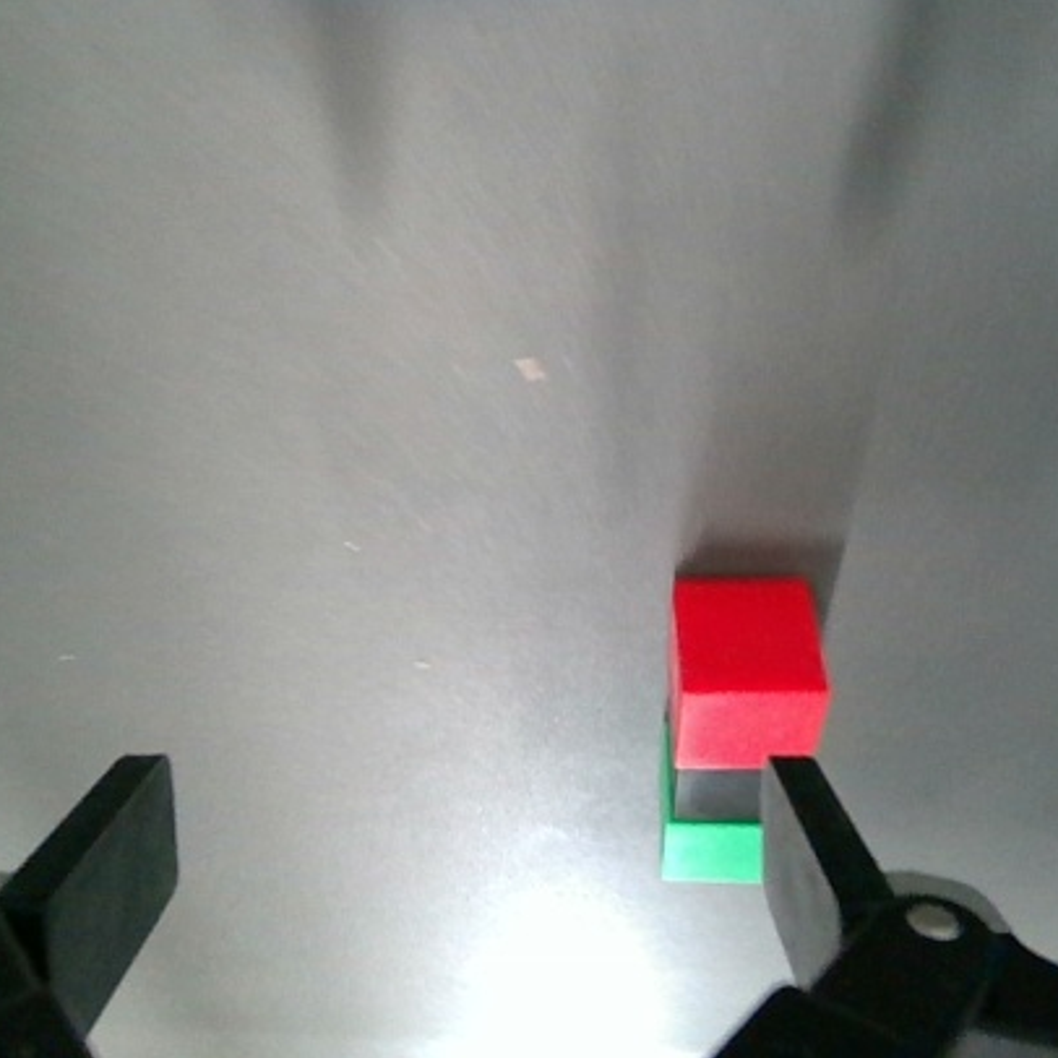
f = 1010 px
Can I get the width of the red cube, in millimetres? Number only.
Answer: 35
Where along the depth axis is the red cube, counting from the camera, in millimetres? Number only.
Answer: 235
